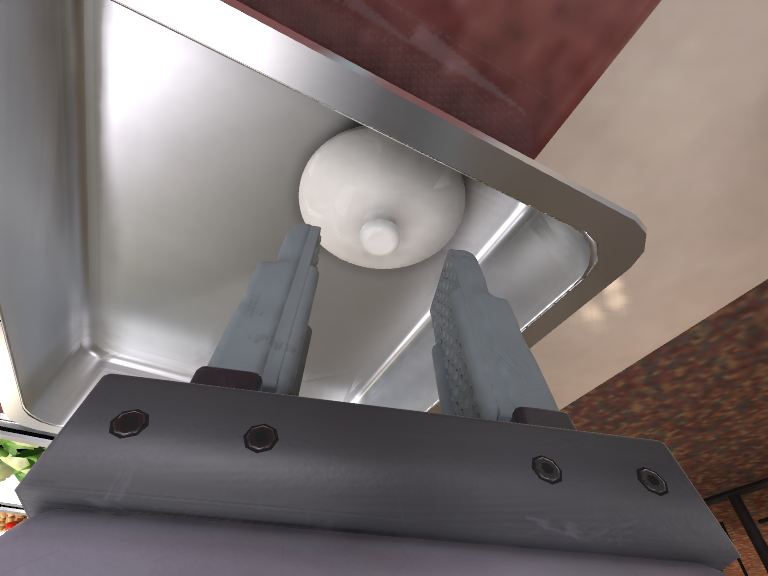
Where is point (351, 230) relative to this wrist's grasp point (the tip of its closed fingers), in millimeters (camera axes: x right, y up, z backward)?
(-15, 23, -59)

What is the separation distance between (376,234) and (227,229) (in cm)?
10.2

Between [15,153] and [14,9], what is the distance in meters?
0.055

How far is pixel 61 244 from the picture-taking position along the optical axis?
0.232 m

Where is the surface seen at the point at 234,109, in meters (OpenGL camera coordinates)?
(-0.069, 0.083, -0.192)

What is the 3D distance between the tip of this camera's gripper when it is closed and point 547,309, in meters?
0.091

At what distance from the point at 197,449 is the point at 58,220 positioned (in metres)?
0.227

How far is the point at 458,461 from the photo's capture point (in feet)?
0.202

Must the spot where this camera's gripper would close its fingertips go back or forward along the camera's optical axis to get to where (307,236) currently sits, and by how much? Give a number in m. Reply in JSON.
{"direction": "back", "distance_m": 0.019}

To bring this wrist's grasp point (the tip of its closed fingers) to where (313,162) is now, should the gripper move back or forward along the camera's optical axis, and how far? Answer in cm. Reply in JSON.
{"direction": "forward", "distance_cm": 4.3}

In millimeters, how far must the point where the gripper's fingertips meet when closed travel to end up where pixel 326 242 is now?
82

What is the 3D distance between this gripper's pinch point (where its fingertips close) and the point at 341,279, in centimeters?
11.6

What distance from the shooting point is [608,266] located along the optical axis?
0.574 feet

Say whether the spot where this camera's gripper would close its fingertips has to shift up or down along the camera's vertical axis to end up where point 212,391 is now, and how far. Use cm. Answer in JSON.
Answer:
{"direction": "down", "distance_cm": 2.2}

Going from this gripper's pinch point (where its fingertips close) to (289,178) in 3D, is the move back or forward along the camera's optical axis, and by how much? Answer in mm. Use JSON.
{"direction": "forward", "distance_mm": 63}

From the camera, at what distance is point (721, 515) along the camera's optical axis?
301.8cm

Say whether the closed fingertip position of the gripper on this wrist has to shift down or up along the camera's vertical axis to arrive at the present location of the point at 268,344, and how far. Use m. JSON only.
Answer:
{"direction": "down", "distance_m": 0.019}

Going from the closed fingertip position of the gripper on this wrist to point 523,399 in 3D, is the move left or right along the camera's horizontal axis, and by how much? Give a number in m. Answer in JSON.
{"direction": "right", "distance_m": 0.032}

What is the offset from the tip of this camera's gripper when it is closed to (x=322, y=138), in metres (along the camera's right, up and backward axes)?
(-0.028, 0.066, -0.047)

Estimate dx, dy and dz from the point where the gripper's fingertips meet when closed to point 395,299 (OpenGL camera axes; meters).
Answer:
(0.010, -0.014, -0.125)
